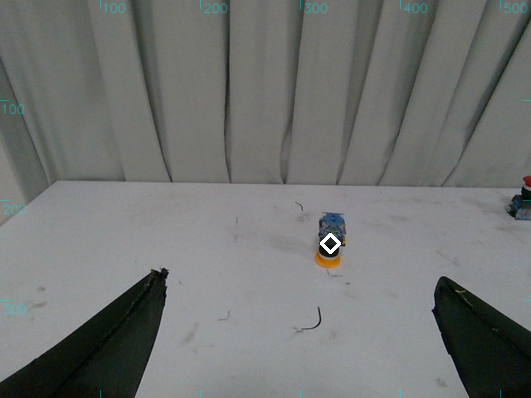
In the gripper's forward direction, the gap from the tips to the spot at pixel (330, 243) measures 294 millimeters.
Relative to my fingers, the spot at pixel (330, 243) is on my right.
